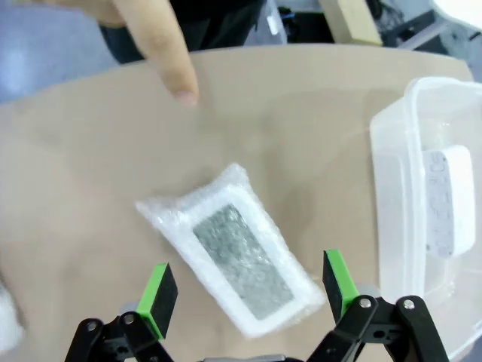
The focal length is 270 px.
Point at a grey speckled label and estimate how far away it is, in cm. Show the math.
Position in the image: (237, 253)
Opposite edges: (224, 275), (263, 249)
Apparent size = sqrt((263 - 224)^2 + (275 - 249)^2) = 47 px
Physical size ≈ 3.9 cm
Depth = focal length * physical size / apparent size = 270 * 3.9 / 47 = 22.4 cm
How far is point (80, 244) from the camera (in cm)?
24.9
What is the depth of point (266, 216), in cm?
22.6
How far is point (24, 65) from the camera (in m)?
1.002
